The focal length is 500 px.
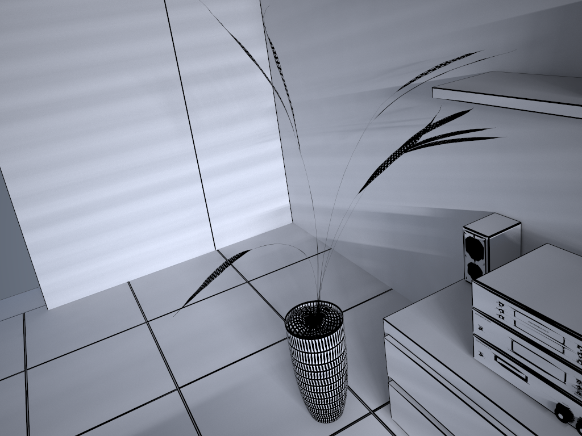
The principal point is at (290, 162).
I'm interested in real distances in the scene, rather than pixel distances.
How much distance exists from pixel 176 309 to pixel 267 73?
1.58m

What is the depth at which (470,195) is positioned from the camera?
200 cm

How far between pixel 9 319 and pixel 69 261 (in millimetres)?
471

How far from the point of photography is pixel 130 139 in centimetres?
299

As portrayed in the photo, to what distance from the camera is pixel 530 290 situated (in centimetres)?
134

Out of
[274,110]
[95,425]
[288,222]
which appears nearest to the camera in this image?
[95,425]

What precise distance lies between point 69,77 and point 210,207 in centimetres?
118

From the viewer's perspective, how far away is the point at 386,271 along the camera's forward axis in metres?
2.70

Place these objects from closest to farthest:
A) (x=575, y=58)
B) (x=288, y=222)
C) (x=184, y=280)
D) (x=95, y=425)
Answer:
(x=575, y=58)
(x=95, y=425)
(x=184, y=280)
(x=288, y=222)

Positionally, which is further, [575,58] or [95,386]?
[95,386]

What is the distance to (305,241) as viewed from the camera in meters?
3.36

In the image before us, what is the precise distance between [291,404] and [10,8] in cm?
234

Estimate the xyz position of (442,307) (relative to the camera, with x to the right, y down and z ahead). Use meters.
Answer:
(0.54, 0.51, 1.77)

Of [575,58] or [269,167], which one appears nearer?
[575,58]

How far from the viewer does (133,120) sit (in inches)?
117

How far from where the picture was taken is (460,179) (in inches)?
79.7

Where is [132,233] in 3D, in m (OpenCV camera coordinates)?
(-0.99, 0.44, 3.11)

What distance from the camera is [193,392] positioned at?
2.17 meters

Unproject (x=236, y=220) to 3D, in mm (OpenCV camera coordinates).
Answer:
(-373, 400, 3443)

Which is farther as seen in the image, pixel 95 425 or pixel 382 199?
pixel 382 199

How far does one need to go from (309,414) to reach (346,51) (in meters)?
1.64

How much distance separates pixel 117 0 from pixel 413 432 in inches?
99.8

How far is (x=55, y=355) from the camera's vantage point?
2547 millimetres
